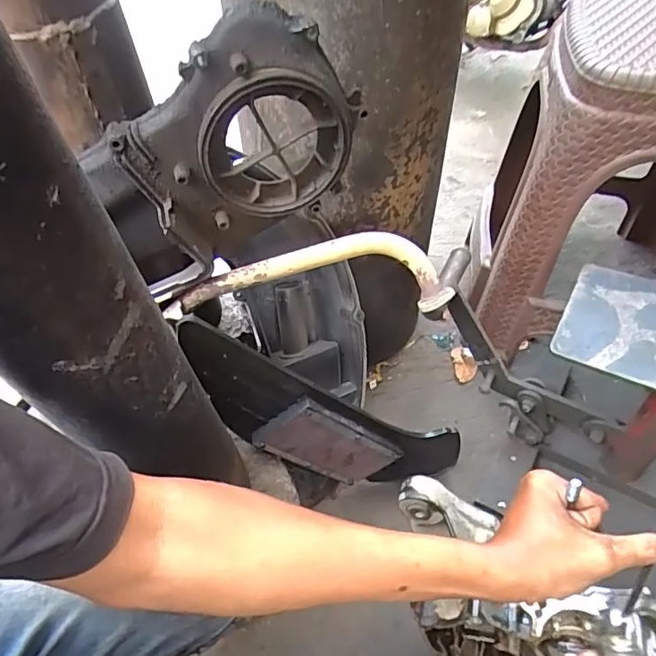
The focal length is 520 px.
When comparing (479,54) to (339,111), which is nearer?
(339,111)

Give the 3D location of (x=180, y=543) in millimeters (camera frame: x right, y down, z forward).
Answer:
(-91, 133, 313)

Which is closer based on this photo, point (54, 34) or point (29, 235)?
point (29, 235)

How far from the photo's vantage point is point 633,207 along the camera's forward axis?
96.8 centimetres

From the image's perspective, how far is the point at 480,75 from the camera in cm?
136.0

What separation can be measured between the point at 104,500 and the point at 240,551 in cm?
9.2

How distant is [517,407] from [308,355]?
11.56 inches

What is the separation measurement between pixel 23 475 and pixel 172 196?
30.5 centimetres

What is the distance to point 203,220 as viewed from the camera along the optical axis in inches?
20.05

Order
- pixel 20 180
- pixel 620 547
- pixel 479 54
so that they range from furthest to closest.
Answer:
1. pixel 479 54
2. pixel 620 547
3. pixel 20 180

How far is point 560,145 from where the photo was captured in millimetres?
613

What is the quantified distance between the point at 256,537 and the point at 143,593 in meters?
0.075

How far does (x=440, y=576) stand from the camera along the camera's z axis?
0.352m

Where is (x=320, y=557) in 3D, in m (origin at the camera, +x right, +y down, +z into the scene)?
(-0.005, 0.151, 0.338)

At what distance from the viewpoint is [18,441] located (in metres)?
0.252

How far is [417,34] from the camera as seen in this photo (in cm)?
48.1

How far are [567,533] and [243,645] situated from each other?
45.6 cm

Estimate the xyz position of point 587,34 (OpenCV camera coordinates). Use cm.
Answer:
(30.7, -34.8, 62.8)

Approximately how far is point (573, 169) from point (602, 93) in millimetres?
85

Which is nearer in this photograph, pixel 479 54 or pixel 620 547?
pixel 620 547

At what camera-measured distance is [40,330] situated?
27.7 cm

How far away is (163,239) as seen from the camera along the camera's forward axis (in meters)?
0.526

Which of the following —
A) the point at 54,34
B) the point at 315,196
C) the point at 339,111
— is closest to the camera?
the point at 54,34
